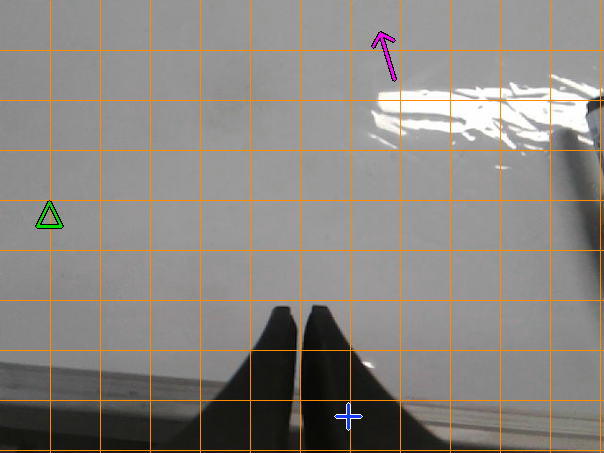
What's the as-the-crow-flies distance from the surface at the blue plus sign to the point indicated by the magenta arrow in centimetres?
25.3

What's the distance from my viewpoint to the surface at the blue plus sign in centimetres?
7.0

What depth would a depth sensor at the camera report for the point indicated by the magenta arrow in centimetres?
27.9

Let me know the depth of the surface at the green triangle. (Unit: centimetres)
26.0

